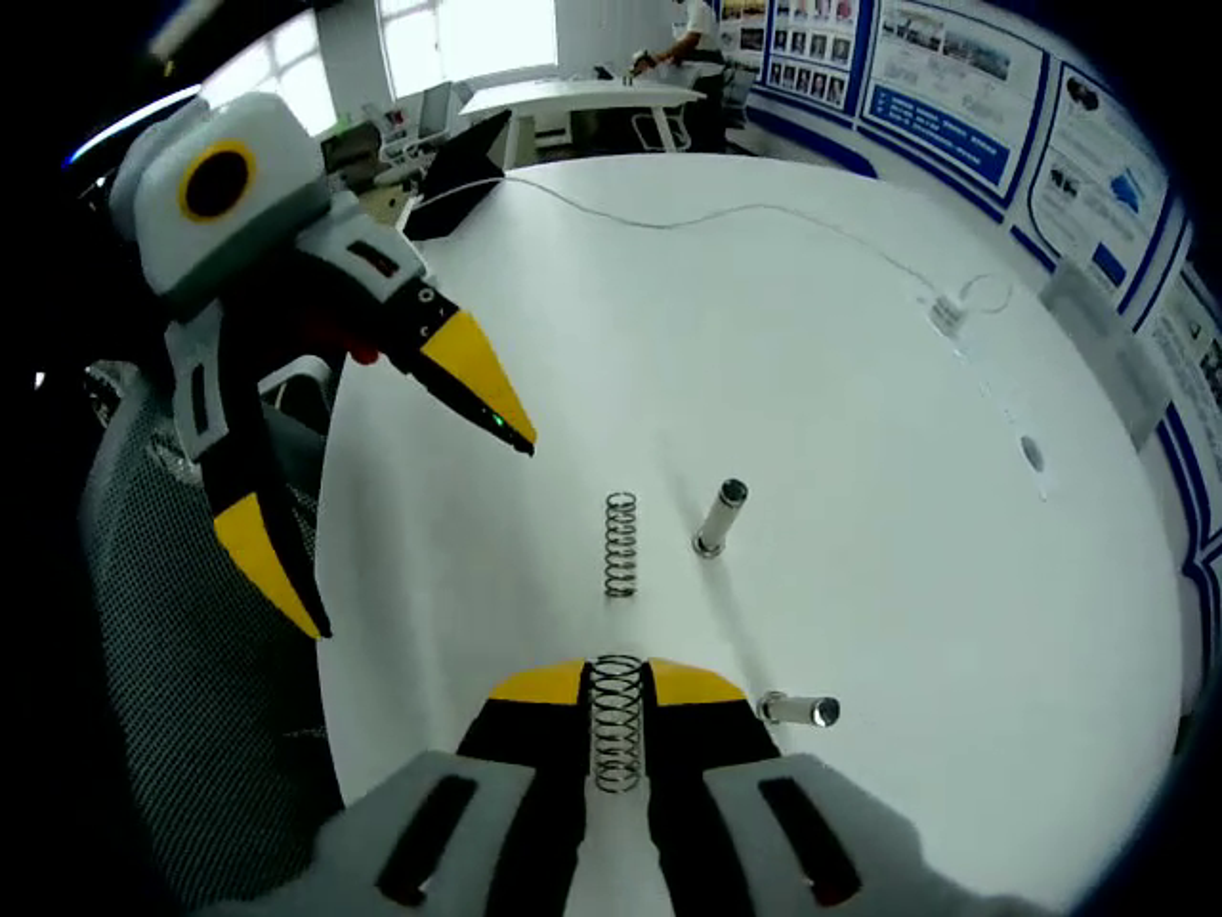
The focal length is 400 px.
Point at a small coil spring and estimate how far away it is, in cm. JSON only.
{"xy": [621, 505], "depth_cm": 21.3}
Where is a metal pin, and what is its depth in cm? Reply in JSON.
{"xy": [711, 535], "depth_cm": 18.4}
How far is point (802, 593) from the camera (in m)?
0.189
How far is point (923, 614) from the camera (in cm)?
17.6
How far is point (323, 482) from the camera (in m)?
0.225
